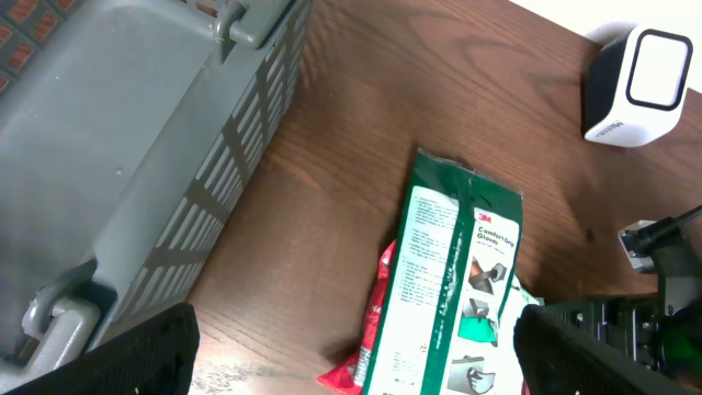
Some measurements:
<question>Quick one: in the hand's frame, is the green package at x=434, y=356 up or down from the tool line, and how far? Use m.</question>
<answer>Should be 0.206 m down.</answer>
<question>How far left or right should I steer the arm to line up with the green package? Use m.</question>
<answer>Should be 0.077 m to the right.</answer>
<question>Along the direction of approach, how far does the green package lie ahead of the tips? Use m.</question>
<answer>Roughly 0.162 m.</answer>
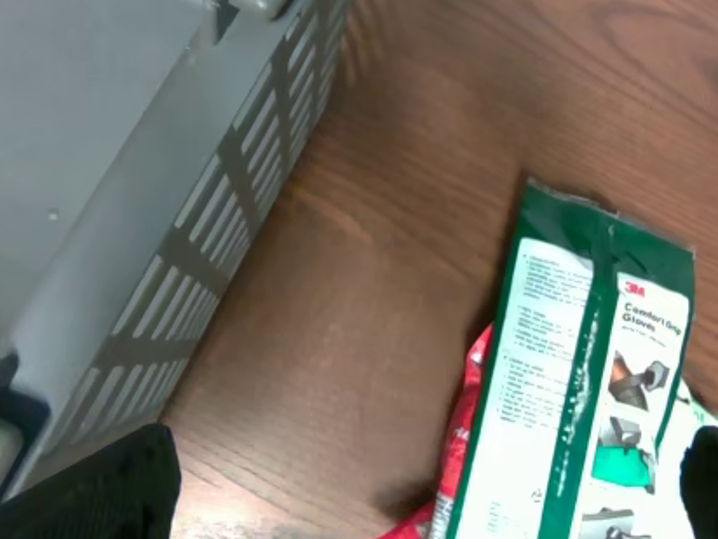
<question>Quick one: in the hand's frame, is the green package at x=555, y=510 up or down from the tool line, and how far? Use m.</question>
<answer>Should be 0.206 m down.</answer>
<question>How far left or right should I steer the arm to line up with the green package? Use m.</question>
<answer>Should be 0.076 m to the right.</answer>
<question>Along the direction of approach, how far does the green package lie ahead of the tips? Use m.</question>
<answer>Roughly 0.161 m.</answer>
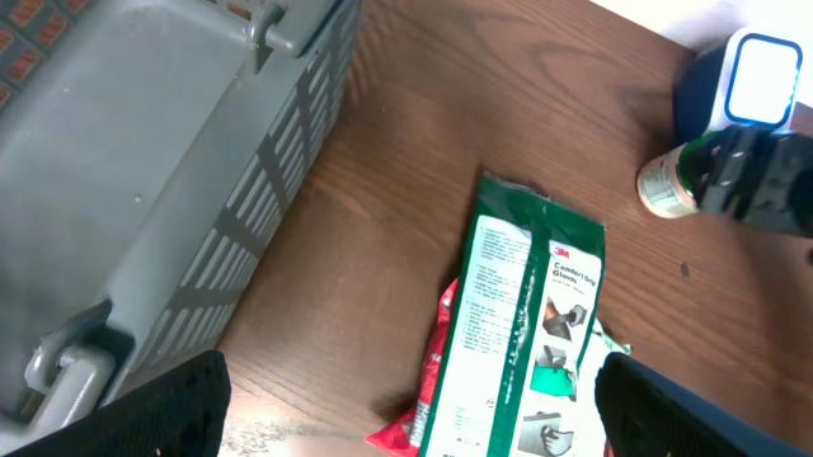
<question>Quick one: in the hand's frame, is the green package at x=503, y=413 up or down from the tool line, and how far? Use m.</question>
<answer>Should be 0.206 m down.</answer>
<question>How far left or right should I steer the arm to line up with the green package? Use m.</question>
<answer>Should be 0.076 m to the right.</answer>
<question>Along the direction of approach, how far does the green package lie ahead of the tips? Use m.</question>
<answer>Roughly 0.161 m.</answer>
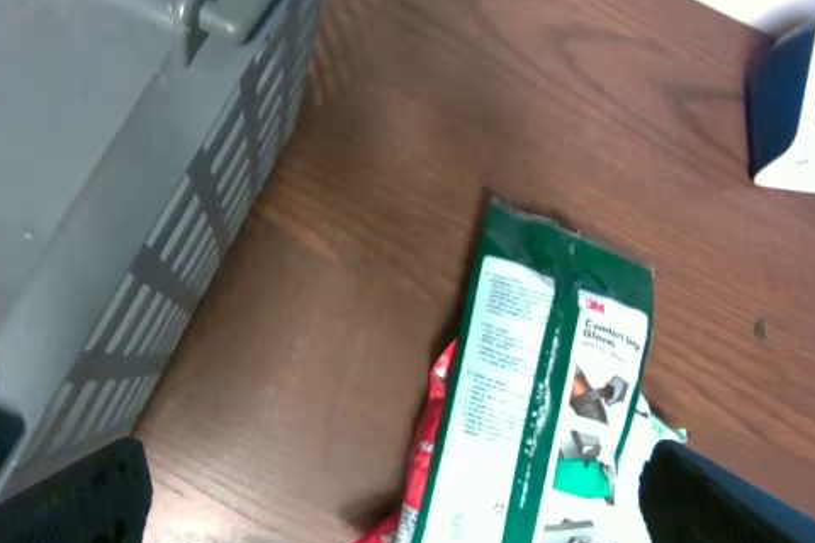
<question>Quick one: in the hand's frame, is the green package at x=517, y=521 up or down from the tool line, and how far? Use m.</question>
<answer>Should be 0.206 m down.</answer>
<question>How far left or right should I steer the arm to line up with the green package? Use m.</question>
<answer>Should be 0.076 m to the right.</answer>
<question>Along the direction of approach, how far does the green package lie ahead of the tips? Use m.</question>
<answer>Roughly 0.161 m.</answer>
